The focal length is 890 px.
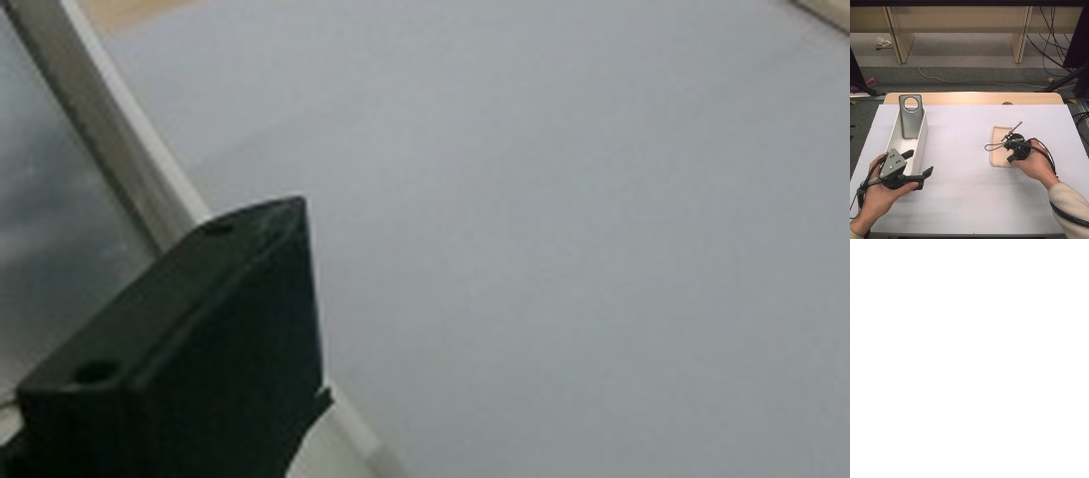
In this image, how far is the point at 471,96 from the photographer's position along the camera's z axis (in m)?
0.324

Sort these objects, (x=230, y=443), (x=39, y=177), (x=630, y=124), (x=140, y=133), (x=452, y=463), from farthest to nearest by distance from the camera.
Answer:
(x=630, y=124), (x=39, y=177), (x=452, y=463), (x=140, y=133), (x=230, y=443)

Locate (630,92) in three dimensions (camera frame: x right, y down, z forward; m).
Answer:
(0.074, -0.053, 0.311)

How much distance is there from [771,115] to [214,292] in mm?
253

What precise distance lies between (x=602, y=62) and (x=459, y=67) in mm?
54

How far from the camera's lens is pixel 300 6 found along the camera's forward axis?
0.391m

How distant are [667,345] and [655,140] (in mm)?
86

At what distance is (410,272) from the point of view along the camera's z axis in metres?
0.268

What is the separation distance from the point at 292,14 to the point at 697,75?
176 millimetres

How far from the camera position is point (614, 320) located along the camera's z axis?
9.45 inches

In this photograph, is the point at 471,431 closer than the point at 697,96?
Yes

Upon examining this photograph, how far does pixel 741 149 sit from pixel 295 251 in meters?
0.220

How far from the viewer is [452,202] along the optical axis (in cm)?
28.6

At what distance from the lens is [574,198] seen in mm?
277

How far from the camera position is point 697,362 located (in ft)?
0.740

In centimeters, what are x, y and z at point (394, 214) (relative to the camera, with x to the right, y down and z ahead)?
(-0.8, -0.8, 28.6)

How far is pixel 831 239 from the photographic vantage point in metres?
0.245

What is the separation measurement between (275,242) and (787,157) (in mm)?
226

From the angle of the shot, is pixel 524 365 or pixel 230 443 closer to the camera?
pixel 230 443

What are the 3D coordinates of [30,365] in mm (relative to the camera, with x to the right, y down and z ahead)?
(-102, 33, 258)

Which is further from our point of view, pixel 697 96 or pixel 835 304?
pixel 697 96

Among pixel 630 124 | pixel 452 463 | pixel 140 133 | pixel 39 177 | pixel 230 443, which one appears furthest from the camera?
pixel 630 124

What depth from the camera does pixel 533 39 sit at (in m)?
0.346
